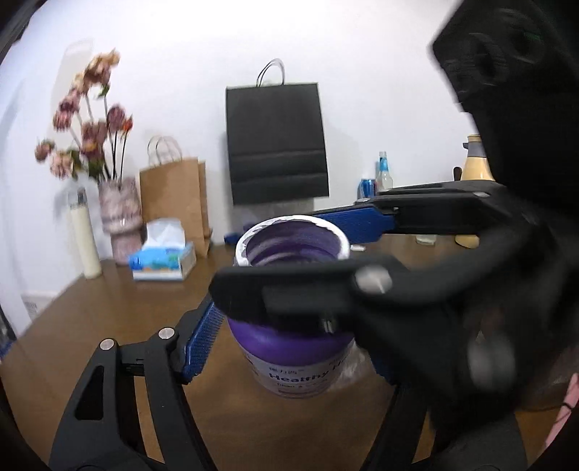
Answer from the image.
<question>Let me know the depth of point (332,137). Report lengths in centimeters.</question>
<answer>I'd say 69.6cm.</answer>
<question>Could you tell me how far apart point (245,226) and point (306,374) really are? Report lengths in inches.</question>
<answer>That's roughly 24.5in.</answer>
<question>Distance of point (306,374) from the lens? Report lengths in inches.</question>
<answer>It's about 3.1in away.</answer>
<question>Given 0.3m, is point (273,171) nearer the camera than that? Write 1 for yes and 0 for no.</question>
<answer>0</answer>
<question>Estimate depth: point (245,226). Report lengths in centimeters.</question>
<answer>Point (245,226) sits about 68.2cm away.</answer>
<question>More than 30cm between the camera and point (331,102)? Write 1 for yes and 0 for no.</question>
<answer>1</answer>
